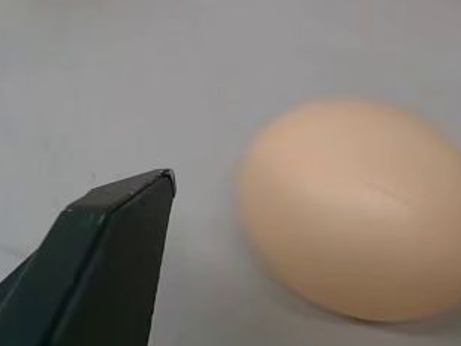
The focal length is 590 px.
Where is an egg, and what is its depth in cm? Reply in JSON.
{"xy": [367, 211], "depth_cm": 10.3}
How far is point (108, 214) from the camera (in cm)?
7.5
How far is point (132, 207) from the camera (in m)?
0.082
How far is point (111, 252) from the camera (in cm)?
7.3
